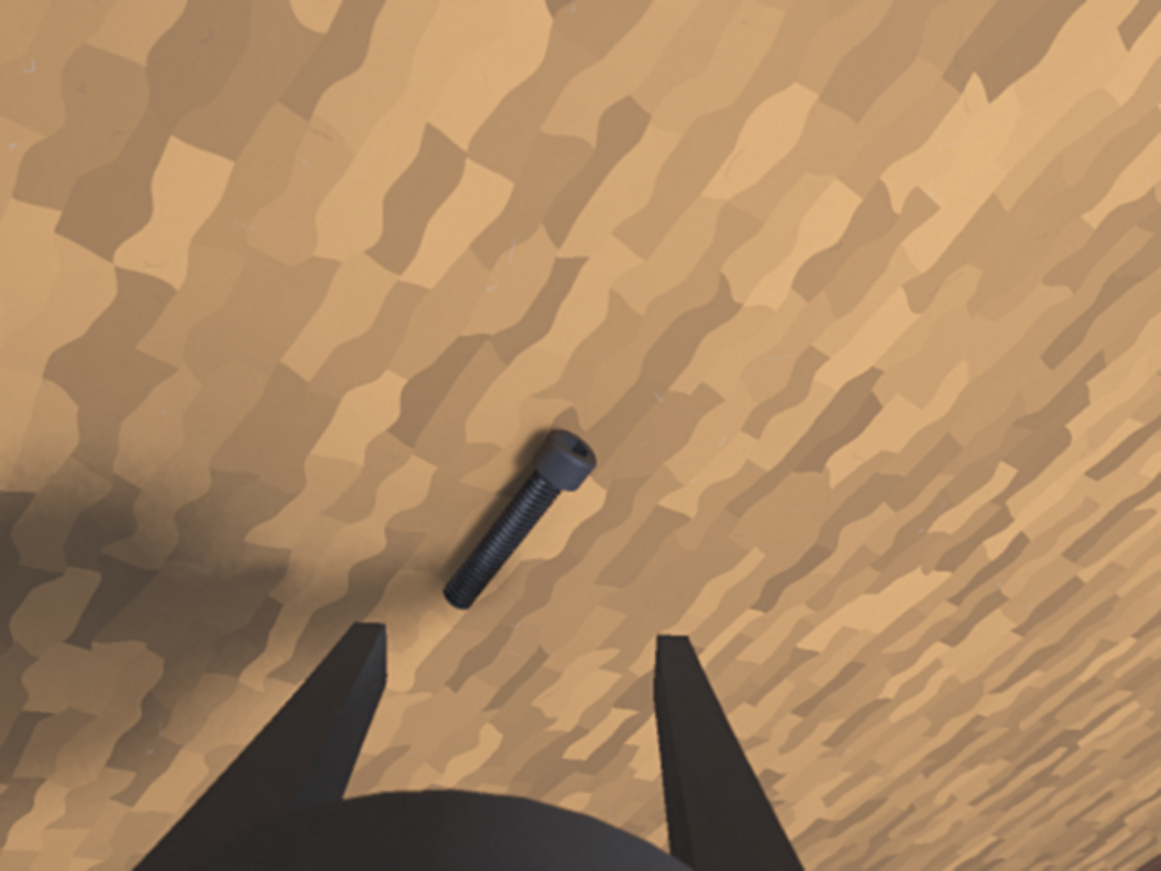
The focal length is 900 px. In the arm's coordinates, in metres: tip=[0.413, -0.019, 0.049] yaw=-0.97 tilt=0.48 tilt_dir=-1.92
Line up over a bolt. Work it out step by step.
Bolt: at (523, 510)
Going straight down, the gripper lands at: (478, 498)
Gap right in the image ≈ 0.009 m
Gap up in the image ≈ 0.002 m
Image right, in the arm's axes = (cos(yaw), sin(yaw)) = (cos(-0.97), sin(-0.97)) = (0.565, -0.825)
Image up, in the arm's axes = (-sin(yaw), cos(yaw)) = (0.825, 0.565)
Move = gap right × image right + gap up × image up = 0.009 × (0.565, -0.825) + 0.002 × (0.825, 0.565) = (0.007, -0.006) m
New position = tip + move = (0.413, -0.019) + (0.007, -0.006) = (0.420, -0.025) m
Distance to move = √(0.007² + (-0.006)²) = 0.009 m
Lined up already (within 0.02 m)? 0.009 < 0.02, so yes
